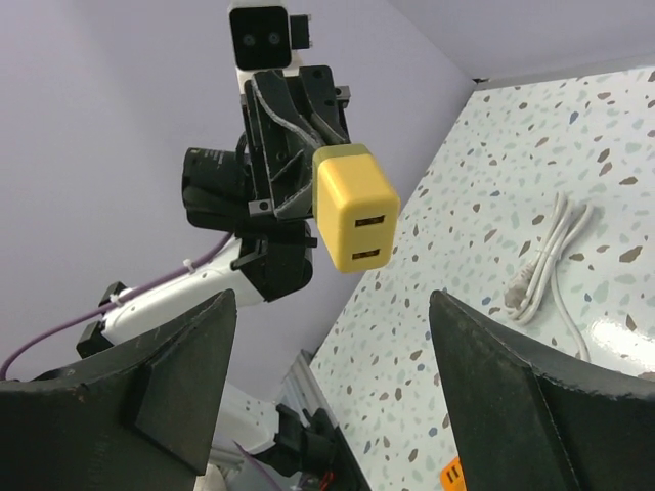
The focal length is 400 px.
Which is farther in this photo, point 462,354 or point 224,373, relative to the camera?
point 224,373

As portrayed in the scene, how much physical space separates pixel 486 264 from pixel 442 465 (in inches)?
11.33

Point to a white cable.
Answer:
[543, 257]

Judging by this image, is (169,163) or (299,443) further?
(169,163)

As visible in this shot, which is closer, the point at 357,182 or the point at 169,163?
the point at 357,182

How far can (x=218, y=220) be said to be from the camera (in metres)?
0.354

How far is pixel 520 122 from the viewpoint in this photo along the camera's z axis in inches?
27.08

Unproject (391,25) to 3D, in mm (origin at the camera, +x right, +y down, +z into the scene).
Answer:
(114, -464, 817)

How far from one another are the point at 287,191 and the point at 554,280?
39.1 centimetres

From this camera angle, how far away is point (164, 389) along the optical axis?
88 mm

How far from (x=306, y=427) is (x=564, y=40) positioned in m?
0.769

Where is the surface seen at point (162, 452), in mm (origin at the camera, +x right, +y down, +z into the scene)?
(-38, 44, 87)

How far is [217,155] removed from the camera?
34.0cm

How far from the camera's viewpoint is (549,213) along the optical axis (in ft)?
1.812

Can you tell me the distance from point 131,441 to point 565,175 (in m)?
0.619

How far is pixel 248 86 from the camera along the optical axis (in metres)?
0.273

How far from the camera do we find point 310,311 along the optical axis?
36.92 inches

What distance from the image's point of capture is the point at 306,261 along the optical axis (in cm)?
38.7
